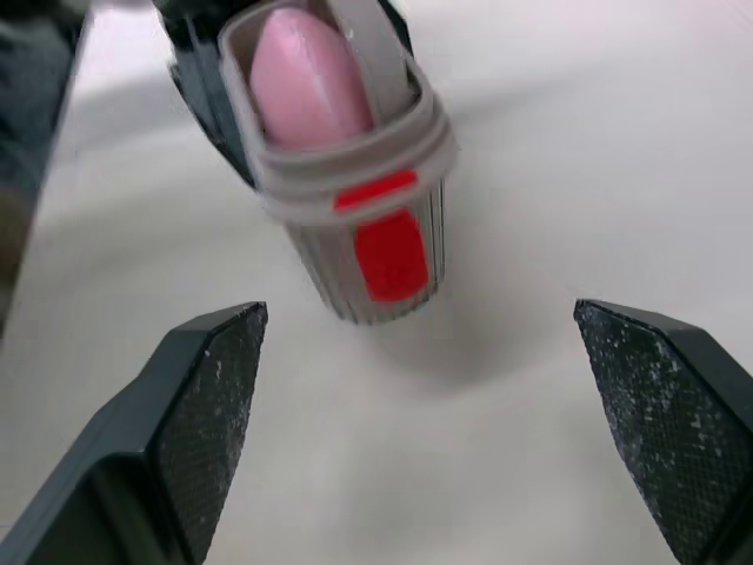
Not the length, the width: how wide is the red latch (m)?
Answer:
0.017 meters
